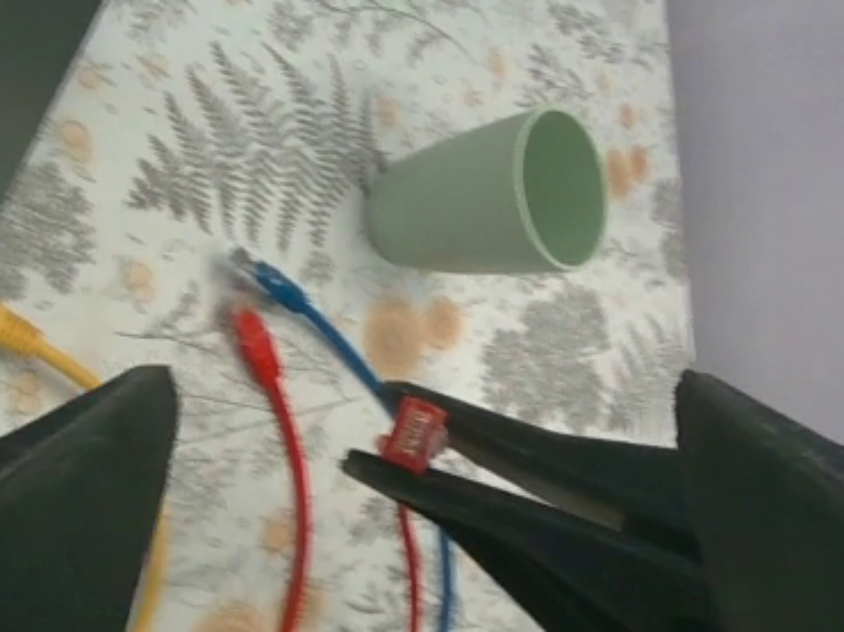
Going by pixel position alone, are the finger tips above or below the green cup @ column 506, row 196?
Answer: Below
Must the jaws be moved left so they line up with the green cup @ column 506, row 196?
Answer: No
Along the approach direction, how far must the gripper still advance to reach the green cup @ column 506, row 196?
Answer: 20 cm
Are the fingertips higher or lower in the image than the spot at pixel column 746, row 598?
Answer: Higher
